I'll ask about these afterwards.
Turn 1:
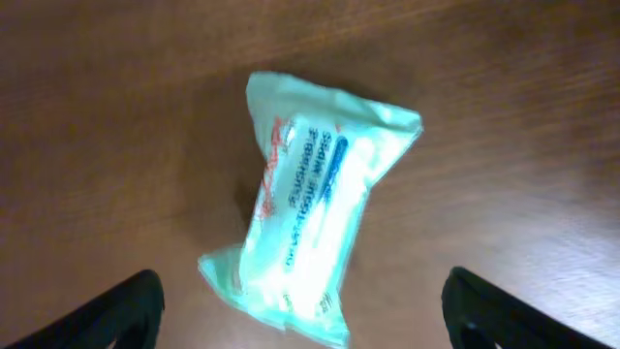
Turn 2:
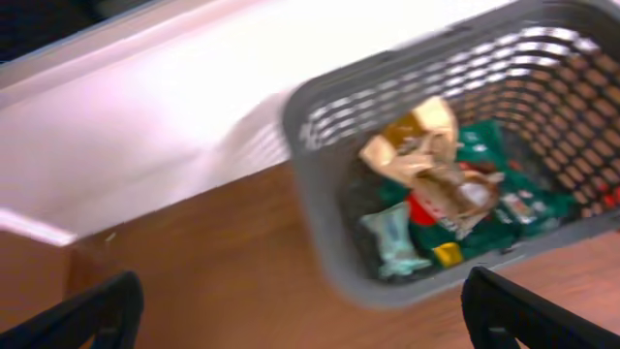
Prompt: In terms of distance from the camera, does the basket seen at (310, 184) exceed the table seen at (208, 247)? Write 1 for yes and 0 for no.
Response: 0

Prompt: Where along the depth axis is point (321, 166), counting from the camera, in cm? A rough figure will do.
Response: approximately 51 cm

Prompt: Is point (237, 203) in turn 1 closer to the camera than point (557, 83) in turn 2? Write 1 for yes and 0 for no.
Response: 1

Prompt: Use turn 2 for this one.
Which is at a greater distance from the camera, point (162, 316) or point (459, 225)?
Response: point (162, 316)

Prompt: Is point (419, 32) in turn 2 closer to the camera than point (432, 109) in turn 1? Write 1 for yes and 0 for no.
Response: 0

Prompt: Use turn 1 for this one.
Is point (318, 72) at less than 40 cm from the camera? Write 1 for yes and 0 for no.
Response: 1

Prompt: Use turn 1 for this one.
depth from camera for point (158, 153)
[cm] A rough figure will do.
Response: approximately 18 cm

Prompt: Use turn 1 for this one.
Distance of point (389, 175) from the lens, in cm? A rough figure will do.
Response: approximately 18 cm

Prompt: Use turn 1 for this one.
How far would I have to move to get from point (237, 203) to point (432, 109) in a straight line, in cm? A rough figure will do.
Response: approximately 12 cm

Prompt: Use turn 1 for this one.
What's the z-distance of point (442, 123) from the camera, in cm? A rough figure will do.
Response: approximately 17 cm

